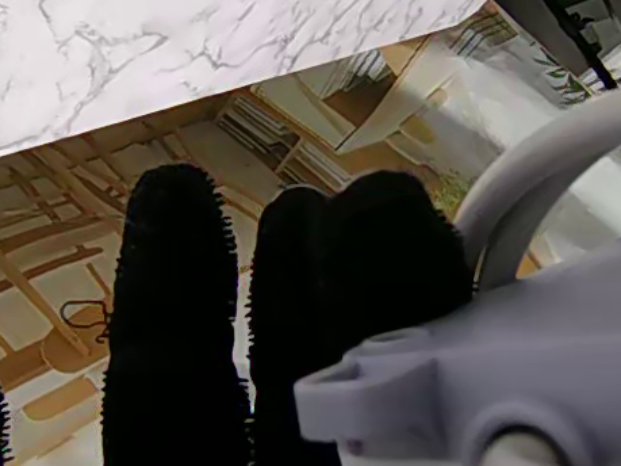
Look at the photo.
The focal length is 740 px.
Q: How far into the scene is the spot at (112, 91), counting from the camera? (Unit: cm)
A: 51.2 centimeters
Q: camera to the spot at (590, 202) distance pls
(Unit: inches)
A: 47.2 inches
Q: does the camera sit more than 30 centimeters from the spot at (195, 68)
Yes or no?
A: Yes
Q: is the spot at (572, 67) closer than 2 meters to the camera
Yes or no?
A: Yes
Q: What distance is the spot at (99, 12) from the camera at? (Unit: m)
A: 0.418 meters
